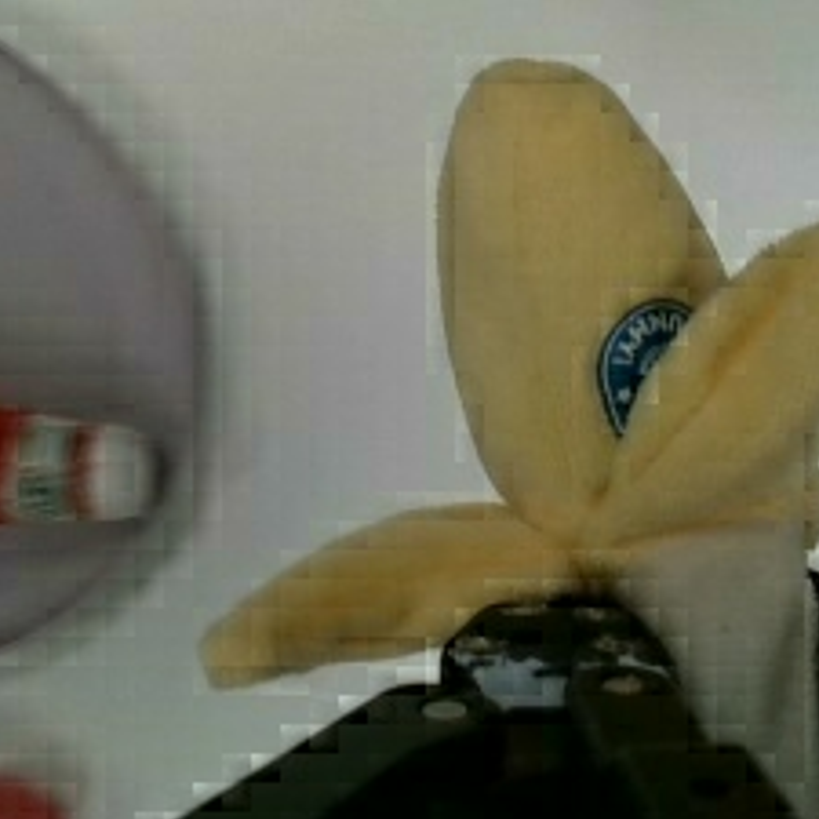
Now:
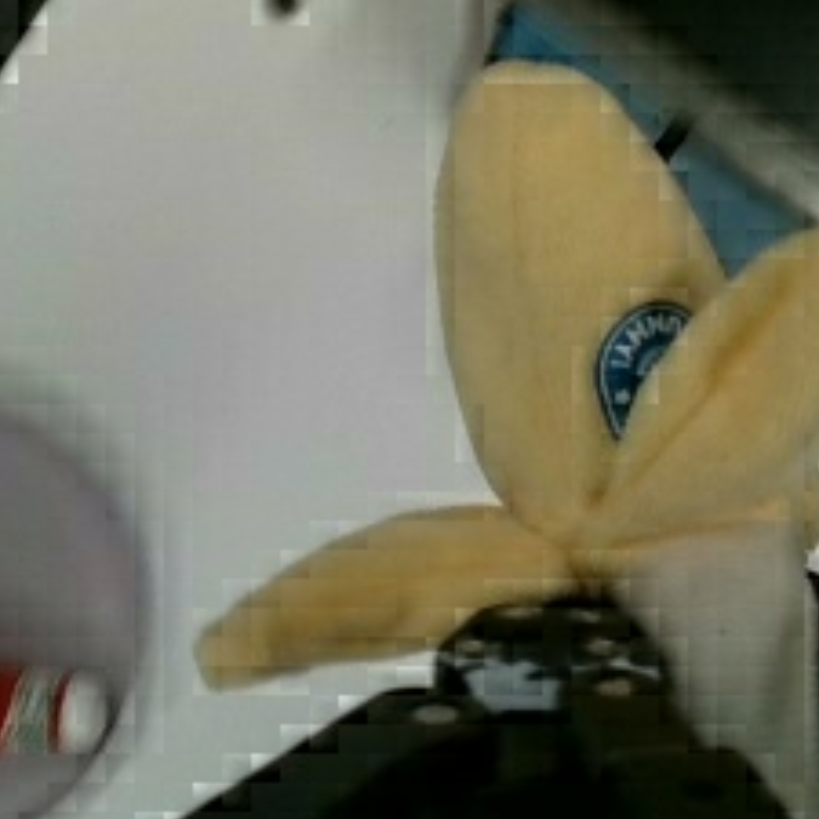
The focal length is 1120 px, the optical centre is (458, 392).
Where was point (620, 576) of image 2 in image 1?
moved
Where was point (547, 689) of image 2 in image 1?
on the gripper
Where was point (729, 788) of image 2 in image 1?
on the gripper
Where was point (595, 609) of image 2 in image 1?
on the gripper
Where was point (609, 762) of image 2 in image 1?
on the gripper
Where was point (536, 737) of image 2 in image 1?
on the gripper
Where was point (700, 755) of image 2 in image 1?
on the gripper
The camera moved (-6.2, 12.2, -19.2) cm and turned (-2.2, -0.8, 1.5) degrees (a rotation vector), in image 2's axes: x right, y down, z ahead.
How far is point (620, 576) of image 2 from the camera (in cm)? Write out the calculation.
Same point in image 1: it moved, so can't triangulate
Estimated depth ≈ 16.6 cm
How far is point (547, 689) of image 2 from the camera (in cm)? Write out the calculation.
Same point in image 1: it moves with the camera, so can't triangulate
Estimated depth ≈ 11.4 cm
